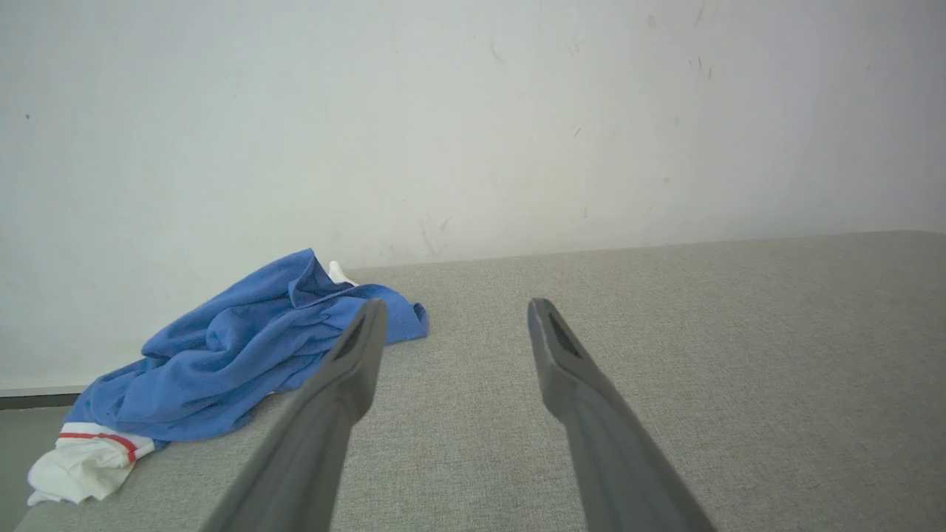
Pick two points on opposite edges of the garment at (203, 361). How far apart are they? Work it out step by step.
Real size: about 9.6 cm
Opposite edges: (181, 317), (237, 428)
Apparent size = sqrt((237 - 181)^2 + (428 - 317)^2) = 124 px
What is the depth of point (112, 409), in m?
0.242
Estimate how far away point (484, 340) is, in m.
0.320
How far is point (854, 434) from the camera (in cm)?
22.1
